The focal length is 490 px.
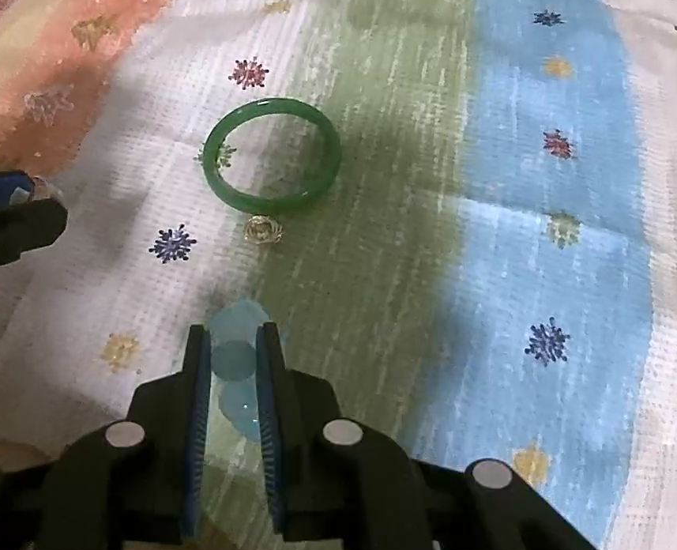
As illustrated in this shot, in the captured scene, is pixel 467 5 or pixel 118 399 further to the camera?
pixel 467 5

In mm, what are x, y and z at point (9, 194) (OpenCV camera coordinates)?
(-122, -28, 149)

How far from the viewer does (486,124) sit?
10.37 inches

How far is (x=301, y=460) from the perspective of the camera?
0.08 metres

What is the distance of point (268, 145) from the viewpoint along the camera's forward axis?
0.26 m

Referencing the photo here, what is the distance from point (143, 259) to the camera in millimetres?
228

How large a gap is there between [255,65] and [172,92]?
54 millimetres

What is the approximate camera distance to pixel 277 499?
0.08 m

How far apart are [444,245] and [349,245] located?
47 mm

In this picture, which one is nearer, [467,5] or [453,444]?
[453,444]

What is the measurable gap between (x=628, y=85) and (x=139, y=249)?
0.33m

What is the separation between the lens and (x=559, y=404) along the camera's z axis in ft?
0.68

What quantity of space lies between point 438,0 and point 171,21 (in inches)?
7.60

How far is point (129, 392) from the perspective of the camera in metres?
0.20

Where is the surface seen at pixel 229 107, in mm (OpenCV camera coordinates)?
(-62, -98, 266)

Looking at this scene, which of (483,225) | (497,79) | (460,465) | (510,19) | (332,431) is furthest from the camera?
(510,19)

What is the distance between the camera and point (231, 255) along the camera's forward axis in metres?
0.23

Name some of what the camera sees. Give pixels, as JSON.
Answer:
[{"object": "light blue bead bracelet", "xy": [236, 370]}, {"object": "gold ring", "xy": [264, 229]}]
